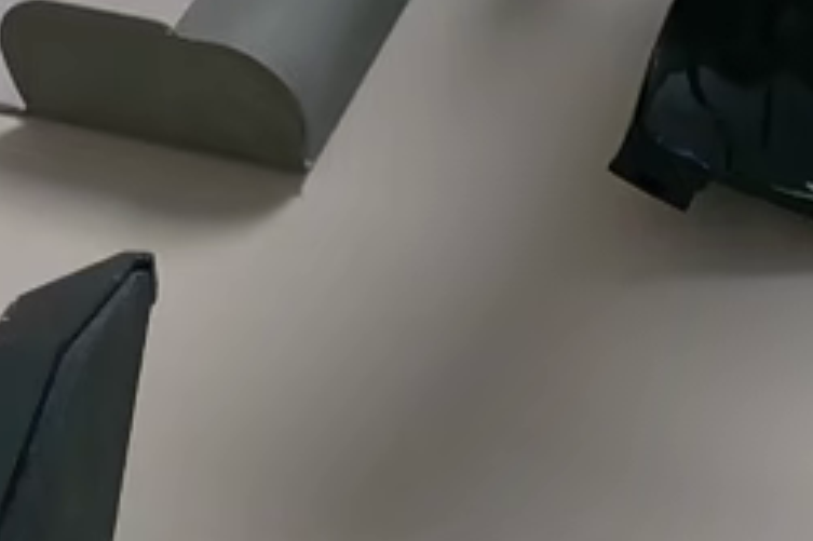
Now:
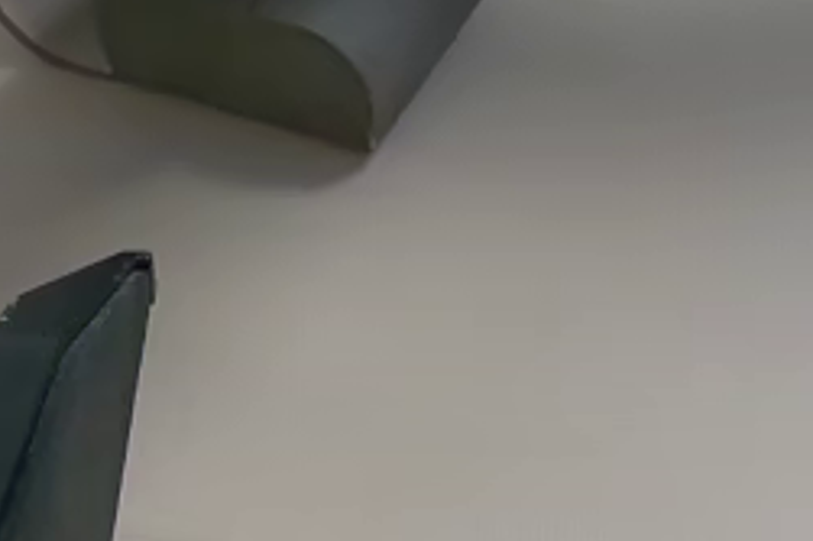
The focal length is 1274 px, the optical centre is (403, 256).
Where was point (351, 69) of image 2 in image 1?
[280, 89]
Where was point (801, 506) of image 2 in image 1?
[782, 510]
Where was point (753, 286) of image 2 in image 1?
[709, 286]
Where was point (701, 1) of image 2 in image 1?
out of view
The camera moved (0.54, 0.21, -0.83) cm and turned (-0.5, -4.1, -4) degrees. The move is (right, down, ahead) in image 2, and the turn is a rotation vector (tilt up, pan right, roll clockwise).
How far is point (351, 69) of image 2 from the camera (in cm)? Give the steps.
Match in image 1: (280, 89)
Lens distortion: small
Corrected for the turn = (280, 89) rotated by (0.5, 4.1, 4) degrees = (384, 73)
Parallax in x = 384 − 351 = 33 px
Pixels from centre = 384 − 403 = -19 px
Depth = (focal length × move right − pixels from centre × move ahead) / parallax = (1274 × 0.54 − (-19) × (-0.83)) / 33 = (687.96 − 15.77) / 33 = 672.19 / 33 = 20.4 cm
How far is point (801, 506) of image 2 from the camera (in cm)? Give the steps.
Match in image 1: (782, 510)
Lens distortion: small
Corrected for the turn = (782, 510) rotated by (0.5, 4.1, 4) degrees = (864, 534)
Parallax in x = 864 − 801 = 63 px
Pixels from centre = 864 − 403 = 461 px
Depth = (focal length × move right − pixels from centre × move ahead) / parallax = (1274 × 0.54 − 461 × (-0.83)) / 63 = (687.96 − (-382.63)) / 63 = 1070.59 / 63 = 17.0 cm
